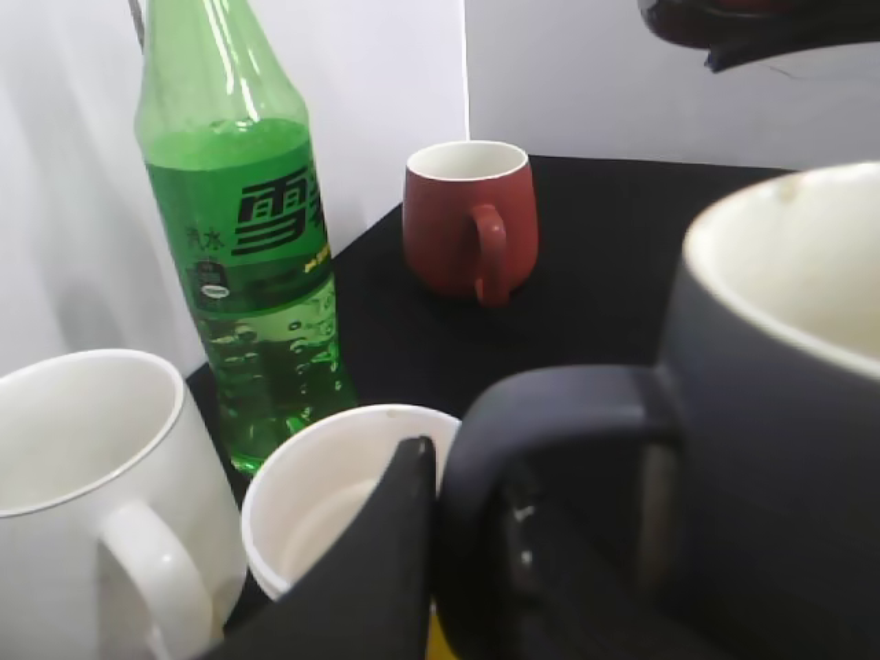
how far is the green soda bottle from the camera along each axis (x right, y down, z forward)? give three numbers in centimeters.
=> (-7.3, -5.6, 23.0)
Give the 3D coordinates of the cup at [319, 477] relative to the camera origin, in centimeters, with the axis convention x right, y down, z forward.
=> (-3.8, 5.4, 21.4)
